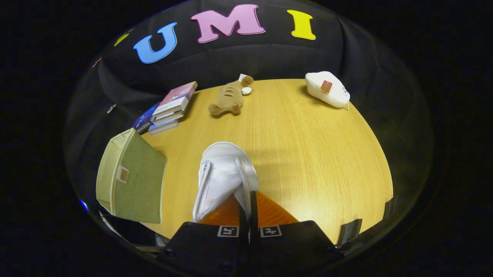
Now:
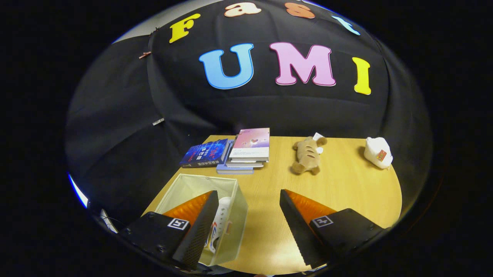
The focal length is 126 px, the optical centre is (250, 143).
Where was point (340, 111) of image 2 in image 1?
[276, 53]
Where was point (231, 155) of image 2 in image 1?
[154, 113]
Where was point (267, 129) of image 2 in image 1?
[192, 83]
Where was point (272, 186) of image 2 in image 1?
[190, 134]
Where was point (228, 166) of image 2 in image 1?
[155, 124]
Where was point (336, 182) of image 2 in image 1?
[263, 121]
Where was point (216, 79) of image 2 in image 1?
[147, 57]
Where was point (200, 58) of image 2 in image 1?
[134, 47]
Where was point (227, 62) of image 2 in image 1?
[155, 42]
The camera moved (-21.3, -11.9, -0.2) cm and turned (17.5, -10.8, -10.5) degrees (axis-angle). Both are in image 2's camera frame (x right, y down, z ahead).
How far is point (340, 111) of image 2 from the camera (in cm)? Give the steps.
In image 1: (276, 53)
Lens distortion: too large to triangulate
Depth by eye ≈ 58.8 cm
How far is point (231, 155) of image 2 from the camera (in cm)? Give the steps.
In image 1: (154, 113)
Lens distortion: too large to triangulate
Depth by eye ≈ 49.1 cm
